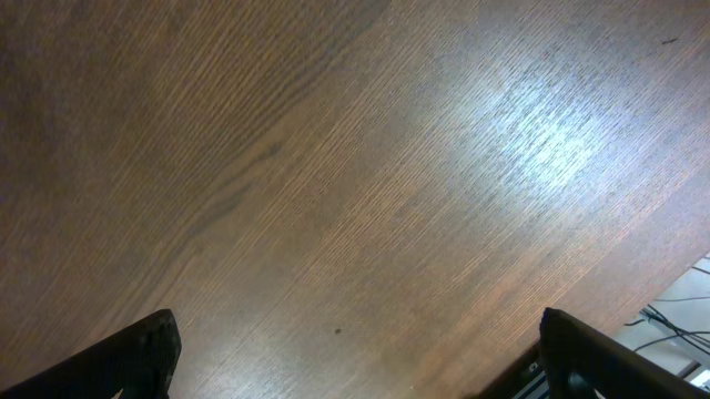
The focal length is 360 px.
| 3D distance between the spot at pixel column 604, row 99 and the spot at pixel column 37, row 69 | 367 millimetres |
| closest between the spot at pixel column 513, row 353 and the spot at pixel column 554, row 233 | the spot at pixel column 554, row 233 |
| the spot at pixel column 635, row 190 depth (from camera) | 295 millimetres |
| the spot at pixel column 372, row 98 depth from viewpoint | 236 millimetres |
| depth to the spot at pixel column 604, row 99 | 260 millimetres |
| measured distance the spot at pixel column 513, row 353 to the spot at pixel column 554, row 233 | 131 millimetres |
